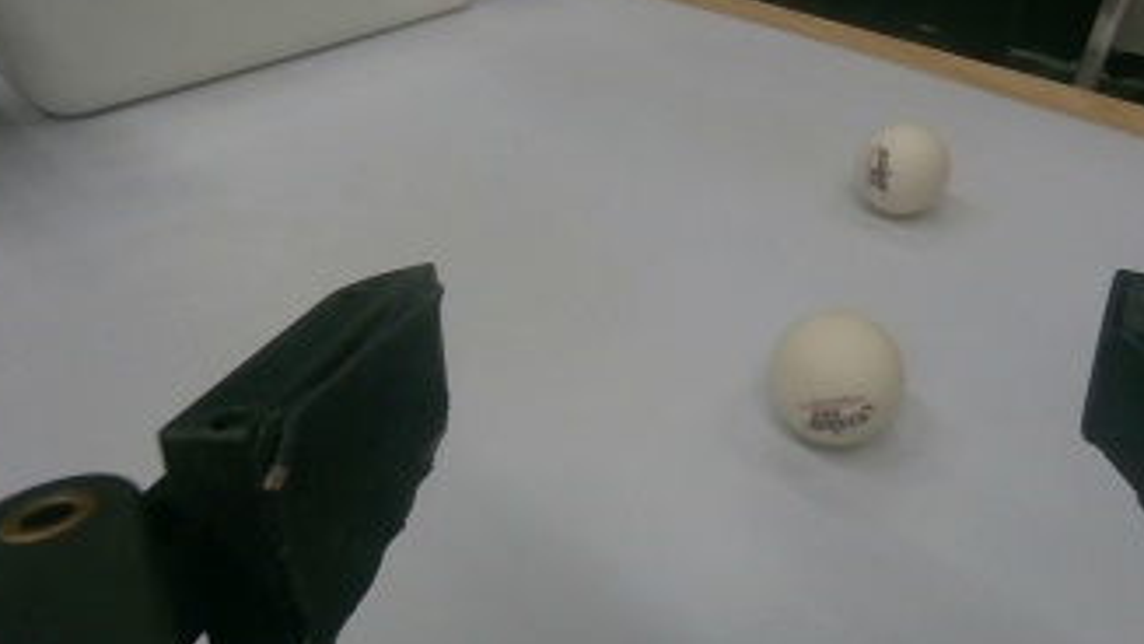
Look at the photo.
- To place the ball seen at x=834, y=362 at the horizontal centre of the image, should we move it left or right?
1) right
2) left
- 2
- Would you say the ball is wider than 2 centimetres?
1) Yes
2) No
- 1
